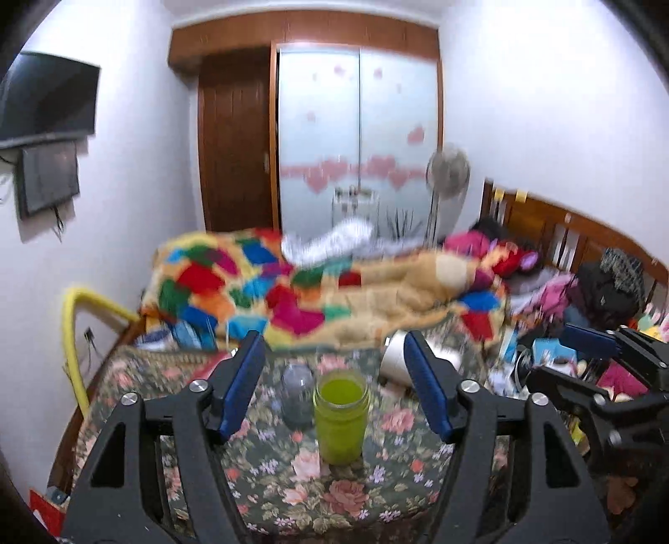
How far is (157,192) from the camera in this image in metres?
1.75

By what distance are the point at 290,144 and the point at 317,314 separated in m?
1.74

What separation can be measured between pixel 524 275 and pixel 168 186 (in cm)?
279.5

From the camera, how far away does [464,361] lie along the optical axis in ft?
1.75

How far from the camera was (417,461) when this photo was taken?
0.30m

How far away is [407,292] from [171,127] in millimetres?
2540

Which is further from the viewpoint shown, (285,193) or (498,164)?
(285,193)

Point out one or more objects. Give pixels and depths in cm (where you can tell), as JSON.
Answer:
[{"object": "floral table cloth", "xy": [335, 494]}, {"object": "green cup", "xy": [341, 416], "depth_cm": 22.8}, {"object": "clear glass", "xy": [297, 389]}]

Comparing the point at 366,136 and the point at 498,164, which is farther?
the point at 366,136

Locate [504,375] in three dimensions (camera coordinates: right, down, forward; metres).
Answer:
(0.520, 0.325, 0.614)

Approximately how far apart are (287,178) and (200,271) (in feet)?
5.05

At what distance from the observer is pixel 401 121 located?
200.2 cm

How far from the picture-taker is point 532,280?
1010 millimetres

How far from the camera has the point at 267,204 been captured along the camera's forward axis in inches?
109.81

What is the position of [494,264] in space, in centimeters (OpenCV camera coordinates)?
(74.3, -2.3, 103.8)

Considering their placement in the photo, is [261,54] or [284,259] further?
[261,54]

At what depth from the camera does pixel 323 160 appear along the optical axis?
210.1 centimetres

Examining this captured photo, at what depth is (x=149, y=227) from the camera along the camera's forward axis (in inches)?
65.26
